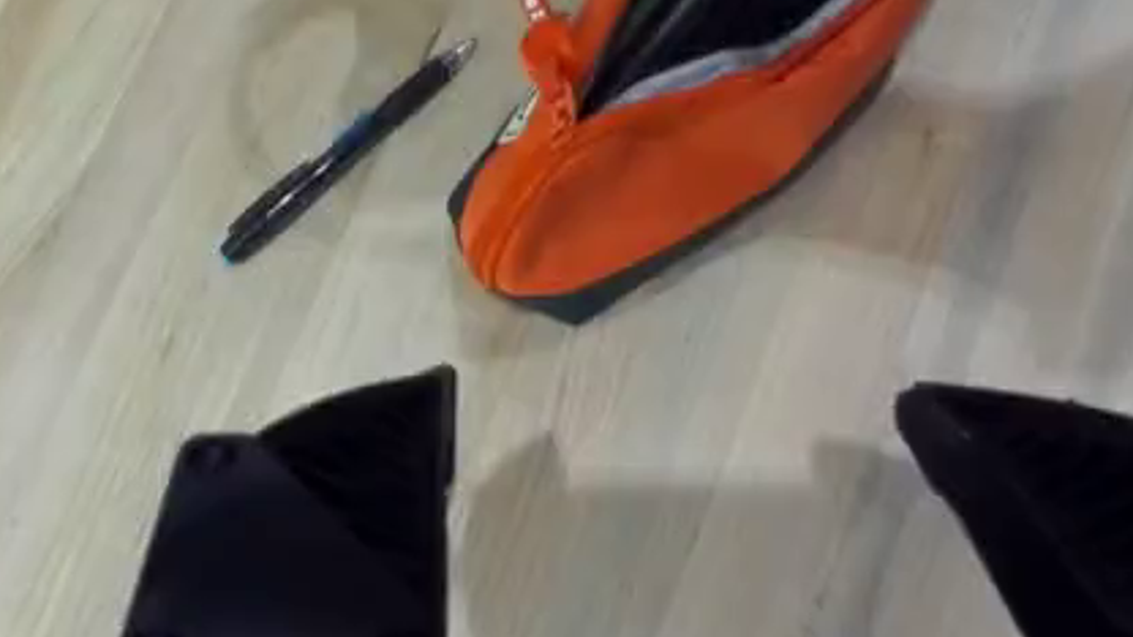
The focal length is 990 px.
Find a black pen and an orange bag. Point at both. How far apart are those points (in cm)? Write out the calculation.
Black pen: at (284, 202), depth ≈ 43.4 cm
Orange bag: at (611, 183), depth ≈ 33.2 cm
Difference across the image ≈ 12.7 cm
Depth difference = 43.4 - 33.2 = 10.2 cm
Total distance = √(difference across the image² + depth difference²) = √(12.7² + 10.2²) = 16.3 cm
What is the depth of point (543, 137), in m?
0.322
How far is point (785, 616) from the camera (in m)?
0.356
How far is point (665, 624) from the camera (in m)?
0.364
